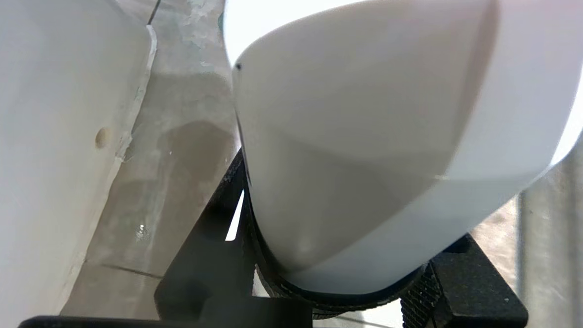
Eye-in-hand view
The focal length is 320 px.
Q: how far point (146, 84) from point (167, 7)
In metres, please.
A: 0.103
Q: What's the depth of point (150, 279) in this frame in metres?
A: 0.268
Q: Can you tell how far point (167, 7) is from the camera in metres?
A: 0.349
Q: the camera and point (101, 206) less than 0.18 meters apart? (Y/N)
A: N
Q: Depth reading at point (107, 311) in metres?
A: 0.254
